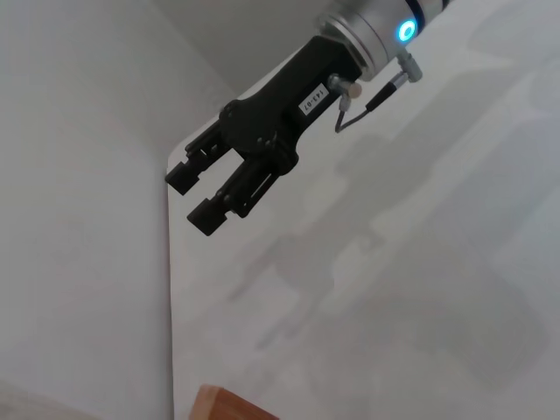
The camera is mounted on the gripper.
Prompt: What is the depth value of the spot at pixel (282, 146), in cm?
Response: 27 centimetres.

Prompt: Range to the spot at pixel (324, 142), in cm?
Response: 51 centimetres.

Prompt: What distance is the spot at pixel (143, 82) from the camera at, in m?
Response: 0.75 metres.

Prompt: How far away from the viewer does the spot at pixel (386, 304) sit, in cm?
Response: 37 centimetres.

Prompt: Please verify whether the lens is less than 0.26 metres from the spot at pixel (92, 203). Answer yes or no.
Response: No.

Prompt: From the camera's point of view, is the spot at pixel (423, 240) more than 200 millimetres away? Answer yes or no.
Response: Yes.

